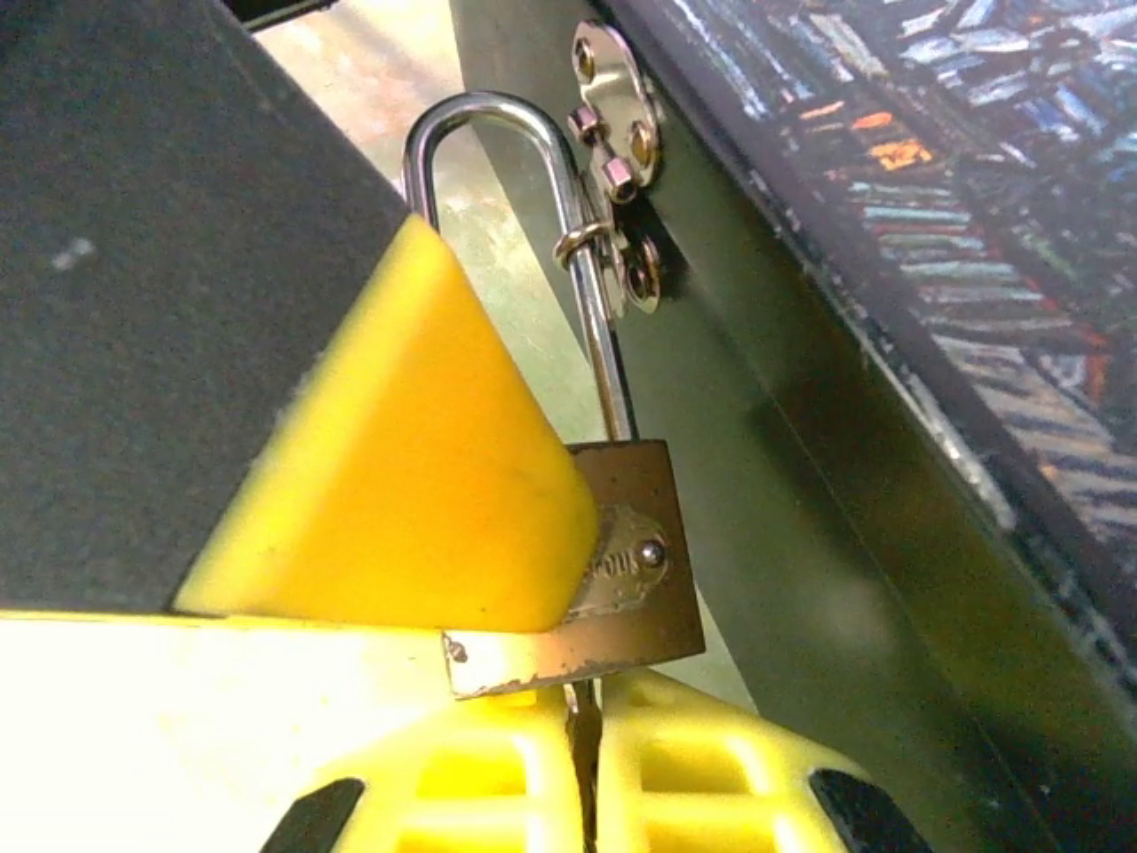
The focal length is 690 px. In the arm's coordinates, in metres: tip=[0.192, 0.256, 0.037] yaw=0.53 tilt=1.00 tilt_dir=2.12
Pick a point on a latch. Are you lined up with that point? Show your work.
Latch: pixel (617, 116)
Going straight down, the gripper lands at: (586, 698)
Error right in the image ≈ 0.007 m
Error up in the image ≈ 0.063 m
Image right, in the arm's axes = (cos(yaw), sin(yaw)) = (cos(0.53), sin(0.53)) = (0.863, 0.506)
Image up, in the arm's axes = (-sin(yaw), cos(yaw)) = (-0.506, 0.863)
Move = error right × image right + error up × image up = 0.007 × (0.863, 0.506) + 0.063 × (-0.506, 0.863) = (-0.026, 0.058) m
New position = tip + move = (0.192, 0.256) + (-0.026, 0.058) = (0.166, 0.314) m
Distance to move = √((-0.026)² + 0.058²) = 0.064 m
Lined up (within 0.02 m)? 0.064 ≥ 0.02, so no
